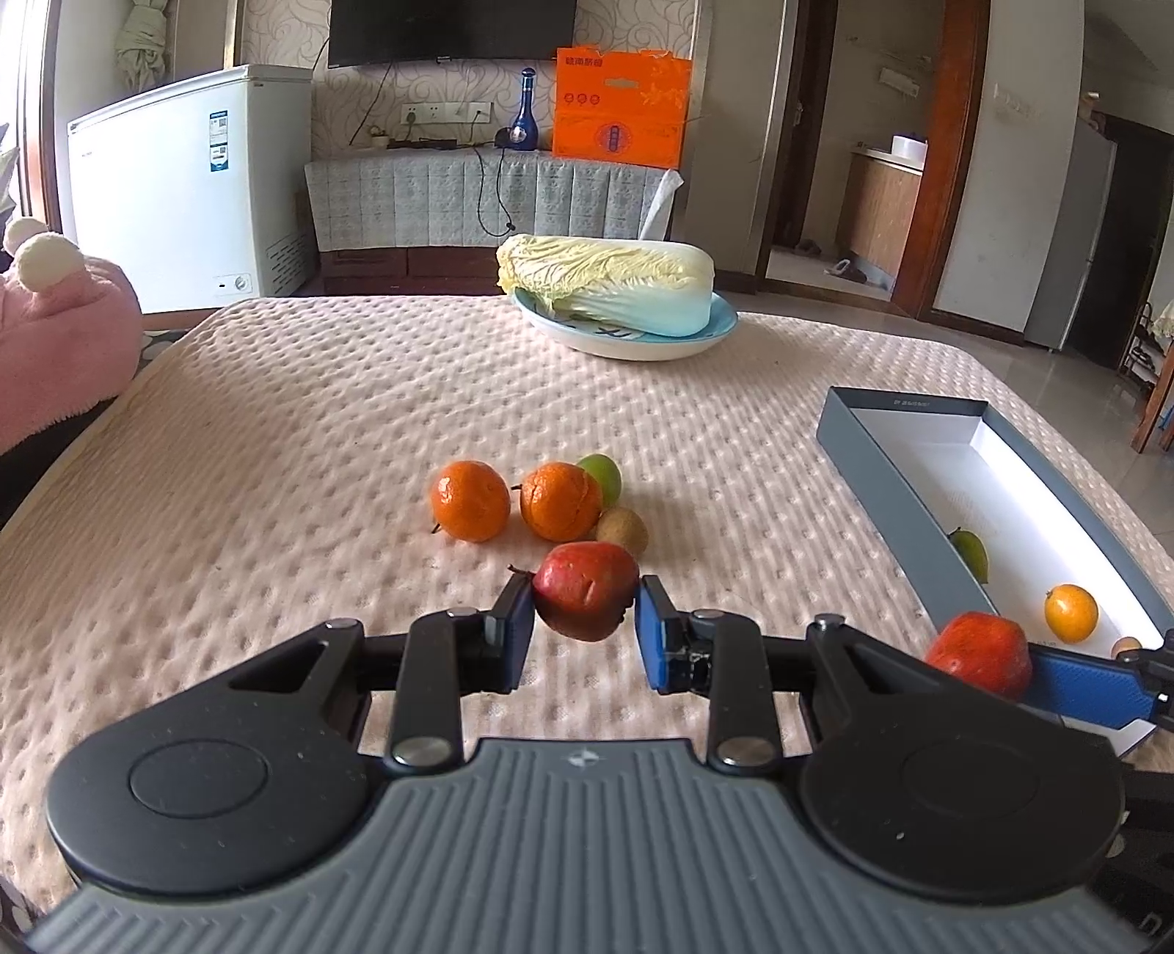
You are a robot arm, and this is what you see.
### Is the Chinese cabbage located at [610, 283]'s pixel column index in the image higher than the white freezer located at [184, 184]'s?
Yes.

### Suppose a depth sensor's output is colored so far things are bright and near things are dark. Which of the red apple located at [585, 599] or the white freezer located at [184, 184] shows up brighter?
The white freezer.

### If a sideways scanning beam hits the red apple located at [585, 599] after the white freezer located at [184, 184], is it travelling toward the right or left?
Right.

